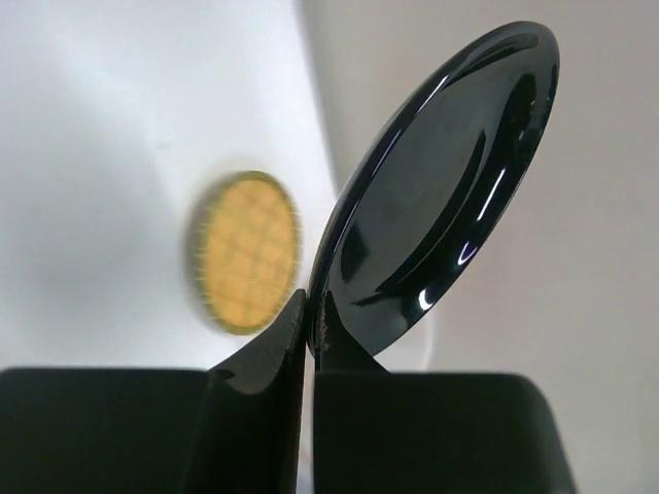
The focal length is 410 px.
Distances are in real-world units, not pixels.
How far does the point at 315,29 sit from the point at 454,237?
1.476ft

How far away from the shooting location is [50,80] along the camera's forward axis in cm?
26.4

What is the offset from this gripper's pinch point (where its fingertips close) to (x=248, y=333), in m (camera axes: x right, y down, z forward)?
(-0.081, 0.073, 0.286)

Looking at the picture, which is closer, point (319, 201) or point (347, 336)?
point (347, 336)

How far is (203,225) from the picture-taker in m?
0.384

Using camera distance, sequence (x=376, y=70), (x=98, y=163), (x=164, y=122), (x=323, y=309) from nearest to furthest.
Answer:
1. (x=323, y=309)
2. (x=98, y=163)
3. (x=164, y=122)
4. (x=376, y=70)

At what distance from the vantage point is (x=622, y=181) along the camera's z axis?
0.498 metres

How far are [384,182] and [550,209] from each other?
0.493m

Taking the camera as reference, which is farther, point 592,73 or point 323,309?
point 592,73

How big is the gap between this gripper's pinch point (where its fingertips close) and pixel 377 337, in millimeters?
70

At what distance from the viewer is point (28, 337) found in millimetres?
263

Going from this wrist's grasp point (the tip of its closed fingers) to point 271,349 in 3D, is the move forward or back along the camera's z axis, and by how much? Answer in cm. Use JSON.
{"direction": "back", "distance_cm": 5.9}

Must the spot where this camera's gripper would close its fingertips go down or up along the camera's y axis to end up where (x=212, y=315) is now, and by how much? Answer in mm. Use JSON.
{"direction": "down", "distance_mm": 45}

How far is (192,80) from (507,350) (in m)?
0.665

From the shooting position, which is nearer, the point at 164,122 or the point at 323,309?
the point at 323,309

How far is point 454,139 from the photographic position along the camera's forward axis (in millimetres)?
167

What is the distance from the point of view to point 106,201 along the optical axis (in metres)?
0.304

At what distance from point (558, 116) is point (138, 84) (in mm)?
463

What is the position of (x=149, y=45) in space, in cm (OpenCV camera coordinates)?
(-14.7, -16.8, 32.8)

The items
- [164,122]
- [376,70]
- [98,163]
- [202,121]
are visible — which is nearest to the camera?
[98,163]

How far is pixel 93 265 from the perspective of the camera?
11.76 inches

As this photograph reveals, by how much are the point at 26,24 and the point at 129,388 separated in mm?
316

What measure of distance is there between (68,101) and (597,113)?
53.3cm

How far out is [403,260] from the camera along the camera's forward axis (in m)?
0.201

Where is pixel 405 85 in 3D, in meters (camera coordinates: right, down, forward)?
(0.101, -0.221, 0.540)

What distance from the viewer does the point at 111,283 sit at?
313mm

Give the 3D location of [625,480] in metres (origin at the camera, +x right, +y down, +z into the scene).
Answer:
(0.577, 0.447, 0.782)
